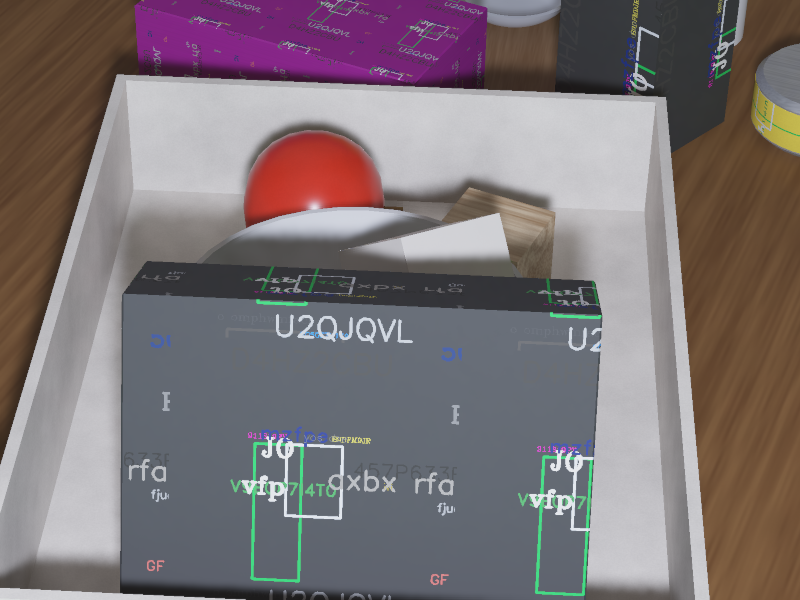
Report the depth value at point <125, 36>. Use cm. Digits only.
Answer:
136.1
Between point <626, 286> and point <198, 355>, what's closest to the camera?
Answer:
point <198, 355>
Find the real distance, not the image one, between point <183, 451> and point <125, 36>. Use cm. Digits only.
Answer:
52.9
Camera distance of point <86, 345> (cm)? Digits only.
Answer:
109.1
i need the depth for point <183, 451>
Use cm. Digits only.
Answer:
89.1
